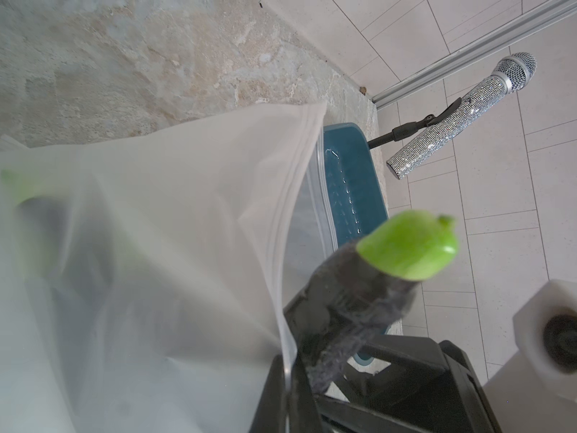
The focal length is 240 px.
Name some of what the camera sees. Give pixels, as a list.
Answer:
- clear zip-top bag (177,225)
- eggplant (361,296)

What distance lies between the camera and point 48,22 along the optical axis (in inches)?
8.30

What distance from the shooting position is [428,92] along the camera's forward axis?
2.151 feet

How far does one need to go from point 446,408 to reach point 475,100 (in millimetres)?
411

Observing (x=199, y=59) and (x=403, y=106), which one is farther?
(x=403, y=106)

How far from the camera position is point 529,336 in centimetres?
9.5

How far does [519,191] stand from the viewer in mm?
541

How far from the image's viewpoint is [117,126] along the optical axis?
235mm

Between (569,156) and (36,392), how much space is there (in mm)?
842

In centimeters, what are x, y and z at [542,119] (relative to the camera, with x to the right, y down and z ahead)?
(54.2, -19.4, 52.2)

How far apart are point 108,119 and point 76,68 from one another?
0.04 meters

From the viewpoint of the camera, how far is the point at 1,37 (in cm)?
19.0

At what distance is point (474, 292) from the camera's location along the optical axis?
0.58 m

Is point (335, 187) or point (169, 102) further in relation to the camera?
point (335, 187)

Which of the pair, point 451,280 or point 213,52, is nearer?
point 213,52

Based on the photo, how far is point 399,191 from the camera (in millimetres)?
719

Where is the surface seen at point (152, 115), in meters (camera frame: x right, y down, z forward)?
(-0.143, -0.099, 0.260)

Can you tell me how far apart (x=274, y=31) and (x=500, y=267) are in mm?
670
